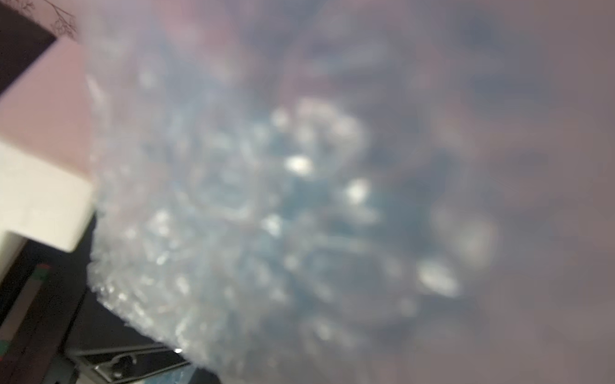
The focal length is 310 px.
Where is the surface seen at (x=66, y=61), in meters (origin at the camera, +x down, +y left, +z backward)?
(-0.026, 0.051, -0.059)

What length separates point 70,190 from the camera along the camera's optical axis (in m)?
0.06

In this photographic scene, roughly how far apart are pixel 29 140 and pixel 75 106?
0.43 inches

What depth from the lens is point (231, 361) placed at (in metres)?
0.07

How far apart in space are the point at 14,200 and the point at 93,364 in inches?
3.08

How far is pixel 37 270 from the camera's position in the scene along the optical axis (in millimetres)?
98

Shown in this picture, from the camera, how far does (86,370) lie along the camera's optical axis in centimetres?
10.6

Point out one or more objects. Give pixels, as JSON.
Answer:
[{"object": "bubble wrap", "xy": [258, 223]}]

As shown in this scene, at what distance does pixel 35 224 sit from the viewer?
59mm

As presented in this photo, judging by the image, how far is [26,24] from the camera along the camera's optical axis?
0.190 feet

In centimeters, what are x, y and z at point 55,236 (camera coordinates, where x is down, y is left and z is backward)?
(0.9, 5.6, -6.2)

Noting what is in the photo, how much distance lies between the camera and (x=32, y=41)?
5.7 cm

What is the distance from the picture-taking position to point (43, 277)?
97 millimetres
